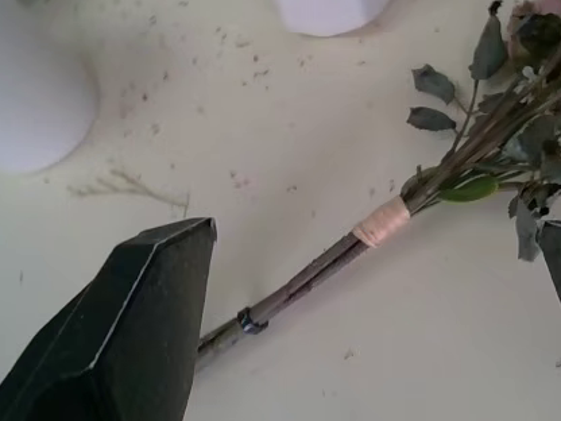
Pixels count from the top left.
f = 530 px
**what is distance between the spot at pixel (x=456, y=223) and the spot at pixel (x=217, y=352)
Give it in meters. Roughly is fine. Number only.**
0.12

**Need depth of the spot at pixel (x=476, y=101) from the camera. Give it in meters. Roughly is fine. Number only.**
0.25

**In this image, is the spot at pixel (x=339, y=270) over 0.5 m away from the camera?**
No.

